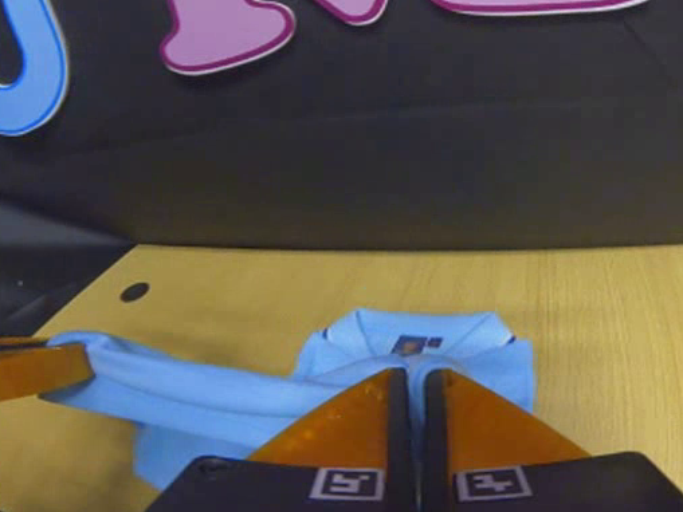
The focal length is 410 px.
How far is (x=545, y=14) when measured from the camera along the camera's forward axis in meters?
0.19

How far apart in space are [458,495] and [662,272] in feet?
1.45

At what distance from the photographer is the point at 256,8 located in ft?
0.81

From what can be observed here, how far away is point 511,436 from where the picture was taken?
8.9 centimetres

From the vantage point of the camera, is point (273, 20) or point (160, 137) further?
point (160, 137)

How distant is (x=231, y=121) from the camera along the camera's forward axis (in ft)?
1.20

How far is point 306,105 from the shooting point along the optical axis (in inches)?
12.88

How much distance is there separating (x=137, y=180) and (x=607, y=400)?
0.61m

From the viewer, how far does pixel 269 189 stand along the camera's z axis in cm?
44.7

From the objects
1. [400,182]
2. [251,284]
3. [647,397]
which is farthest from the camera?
[251,284]

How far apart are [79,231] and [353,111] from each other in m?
0.66

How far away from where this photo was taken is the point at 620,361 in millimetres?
291

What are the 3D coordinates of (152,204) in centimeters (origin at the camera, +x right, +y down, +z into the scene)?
(-28.4, -7.9, 54.6)

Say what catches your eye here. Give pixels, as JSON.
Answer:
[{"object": "shirt", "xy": [183, 401]}]

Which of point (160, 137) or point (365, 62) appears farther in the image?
point (160, 137)

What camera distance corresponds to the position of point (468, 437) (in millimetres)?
92

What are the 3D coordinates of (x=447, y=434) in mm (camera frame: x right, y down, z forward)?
(26, 55, 95)

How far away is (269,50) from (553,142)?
0.25 metres
